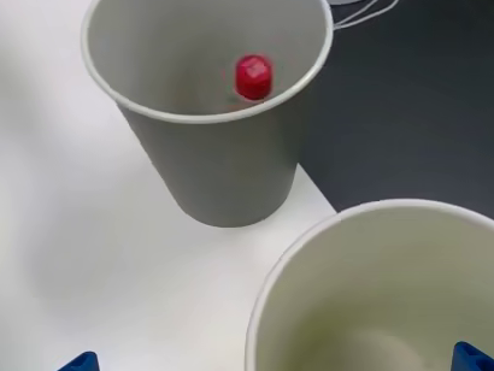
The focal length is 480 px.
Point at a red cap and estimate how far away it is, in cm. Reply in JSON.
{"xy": [252, 77], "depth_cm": 40.6}
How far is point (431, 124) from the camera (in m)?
1.53
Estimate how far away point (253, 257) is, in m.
0.55
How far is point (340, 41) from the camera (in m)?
1.71
